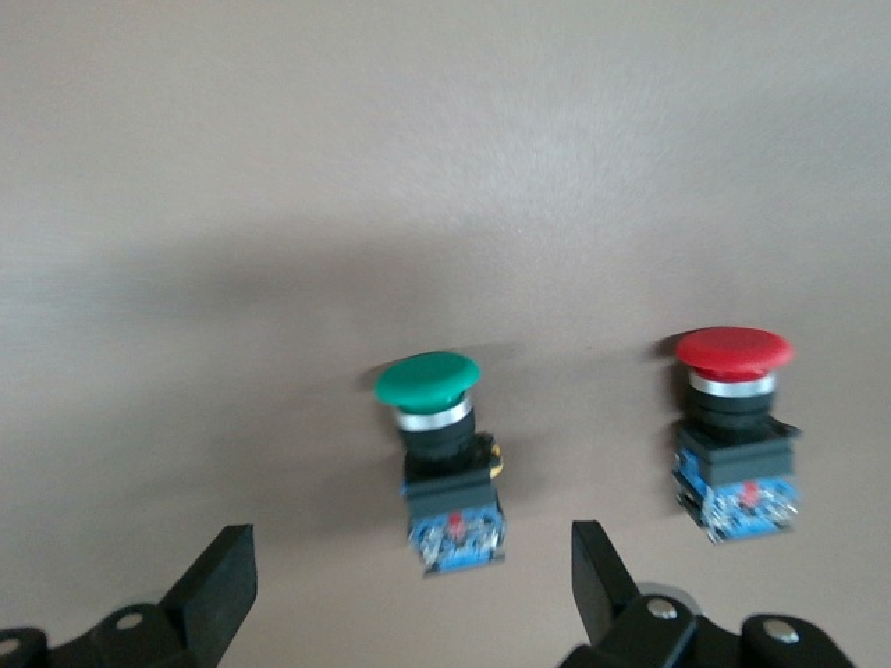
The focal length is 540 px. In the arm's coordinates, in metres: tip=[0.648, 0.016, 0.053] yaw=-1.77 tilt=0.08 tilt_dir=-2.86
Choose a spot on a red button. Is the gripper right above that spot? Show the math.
Red button: pixel (732, 419)
Spot straight below the gripper: (414, 492)
Gap right in the image: about 0.115 m
Gap up in the image: about 0.022 m
Image right, in the arm's axes = (cos(yaw), sin(yaw)) = (cos(-1.77), sin(-1.77)) = (-0.198, -0.980)
Image up, in the arm's axes = (-sin(yaw), cos(yaw)) = (0.980, -0.198)
Move = gap right * image right + gap up * image up = 0.115 * (-0.198, -0.980) + 0.022 * (0.980, -0.198) = (-0.001, -0.117) m
Goal = tip + move = (0.648, 0.016) + (-0.001, -0.117) = (0.647, -0.101) m
Distance to move = sqrt((-0.001)^2 + (-0.117)^2) = 0.117 m
Lined up (within 0.02 m)? 0.117 >= 0.02, so no
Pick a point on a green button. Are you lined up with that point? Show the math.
Green button: pixel (432, 451)
Spot straight below the gripper: (414, 492)
Gap right in the image: about 0.007 m
Gap up in the image: about 0.014 m
Image right, in the arm's axes = (cos(yaw), sin(yaw)) = (cos(-1.77), sin(-1.77)) = (-0.198, -0.980)
Image up, in the arm's axes = (-sin(yaw), cos(yaw)) = (0.980, -0.198)
Move = gap right * image right + gap up * image up = 0.007 * (-0.198, -0.980) + 0.014 * (0.980, -0.198) = (0.012, -0.010) m
Goal = tip + move = (0.648, 0.016) + (0.012, -0.010) = (0.660, 0.006) m
Distance to move = sqrt(0.012^2 + (-0.010)^2) = 0.016 m
Lined up (within 0.02 m)? 0.016 < 0.02, so yes
